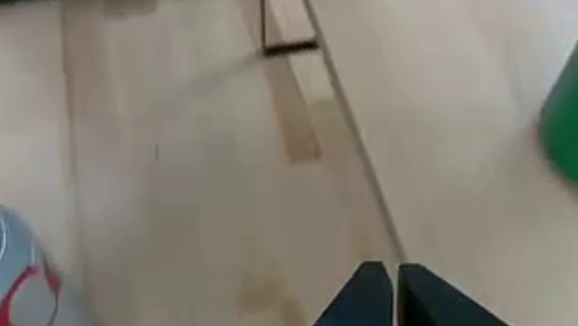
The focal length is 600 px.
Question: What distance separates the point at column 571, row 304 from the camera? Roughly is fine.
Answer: The range from the camera to the point at column 571, row 304 is 212 mm.

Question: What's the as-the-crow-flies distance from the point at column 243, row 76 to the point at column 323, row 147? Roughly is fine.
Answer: distance from the point at column 243, row 76 to the point at column 323, row 147 is roughly 87 mm

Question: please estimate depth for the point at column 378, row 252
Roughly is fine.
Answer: The point at column 378, row 252 has a depth from the camera of 382 mm.

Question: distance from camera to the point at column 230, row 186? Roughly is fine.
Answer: The distance from the camera to the point at column 230, row 186 is 411 mm.

